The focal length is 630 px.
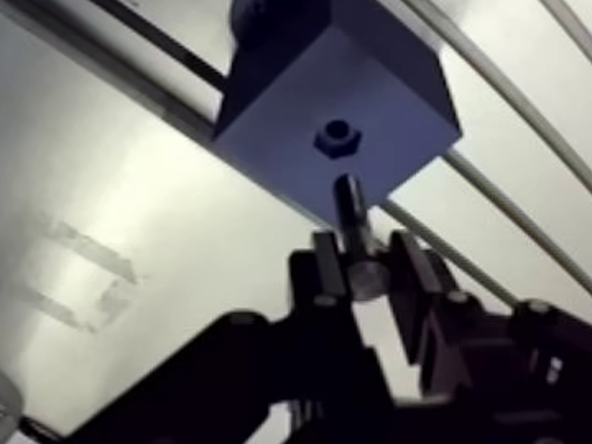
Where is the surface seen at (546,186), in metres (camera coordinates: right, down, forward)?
(0.150, -0.020, 0.357)

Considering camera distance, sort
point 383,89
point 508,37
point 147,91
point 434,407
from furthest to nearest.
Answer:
point 147,91 > point 508,37 > point 383,89 > point 434,407

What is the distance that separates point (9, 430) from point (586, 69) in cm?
53.7

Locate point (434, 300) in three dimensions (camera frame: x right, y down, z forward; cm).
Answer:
(3.2, 1.8, 14.0)

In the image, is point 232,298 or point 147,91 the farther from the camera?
point 232,298

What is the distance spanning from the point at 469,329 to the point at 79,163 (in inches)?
10.85

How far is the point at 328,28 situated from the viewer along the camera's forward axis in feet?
0.73

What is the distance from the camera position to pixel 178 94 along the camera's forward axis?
1.070ft

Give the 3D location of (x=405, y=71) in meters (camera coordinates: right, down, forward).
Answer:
(0.044, -0.060, 0.247)

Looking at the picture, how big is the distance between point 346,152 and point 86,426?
18.4 centimetres

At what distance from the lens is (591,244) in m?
0.39

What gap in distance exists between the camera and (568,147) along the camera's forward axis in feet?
1.13

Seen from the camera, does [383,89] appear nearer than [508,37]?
Yes

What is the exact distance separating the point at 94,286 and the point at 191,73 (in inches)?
7.08

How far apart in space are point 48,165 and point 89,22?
93 millimetres

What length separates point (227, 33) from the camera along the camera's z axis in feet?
0.98

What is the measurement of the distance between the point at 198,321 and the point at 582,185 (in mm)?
273

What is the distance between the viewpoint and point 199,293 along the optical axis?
0.42m

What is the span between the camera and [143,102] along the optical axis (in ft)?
1.04

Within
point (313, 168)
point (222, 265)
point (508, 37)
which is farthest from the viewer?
point (222, 265)

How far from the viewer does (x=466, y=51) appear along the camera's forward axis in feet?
1.01

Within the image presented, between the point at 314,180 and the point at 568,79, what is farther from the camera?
the point at 568,79

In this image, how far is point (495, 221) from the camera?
1.234 feet
